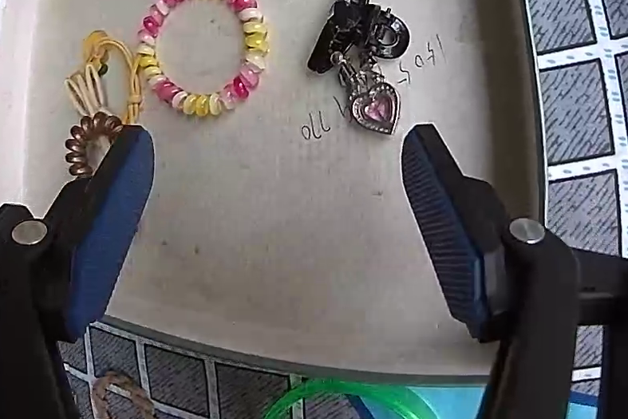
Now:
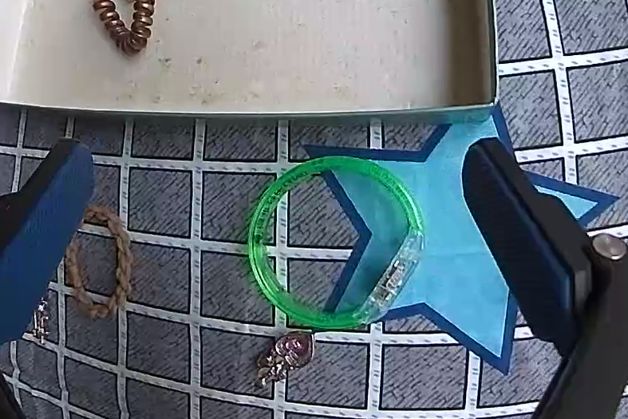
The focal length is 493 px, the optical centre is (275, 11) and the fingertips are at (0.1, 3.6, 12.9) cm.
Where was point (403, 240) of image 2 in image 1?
out of view
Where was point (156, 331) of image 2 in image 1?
out of view
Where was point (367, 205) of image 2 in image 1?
[385, 417]
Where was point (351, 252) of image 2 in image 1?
out of view
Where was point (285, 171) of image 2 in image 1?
[297, 383]
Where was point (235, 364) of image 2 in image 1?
out of view
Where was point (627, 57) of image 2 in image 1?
out of view
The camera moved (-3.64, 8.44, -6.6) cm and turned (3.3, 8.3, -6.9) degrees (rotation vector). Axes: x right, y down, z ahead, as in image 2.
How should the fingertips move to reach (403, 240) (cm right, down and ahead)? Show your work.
Match in image 1: out of view, so can't triangulate
Depth: about 17.8 cm
Right of the camera: about 5.2 cm
Down from the camera: about 9.2 cm
Offset = (right, down, depth) - fingertips = (5.2, 9.2, 17.8) - (0.1, 3.6, 12.9) = (5.1, 5.6, 4.9) cm
Between the fingers? no
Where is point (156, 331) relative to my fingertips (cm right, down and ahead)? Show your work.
Match in image 1: out of view, so can't triangulate
Depth: about 20.4 cm
Right of the camera: about -6.0 cm
Down from the camera: about 16.1 cm
Offset = (right, down, depth) - fingertips = (-6.0, 16.1, 20.4) - (0.1, 3.6, 12.9) = (-6.1, 12.5, 7.5) cm
Between the fingers? no
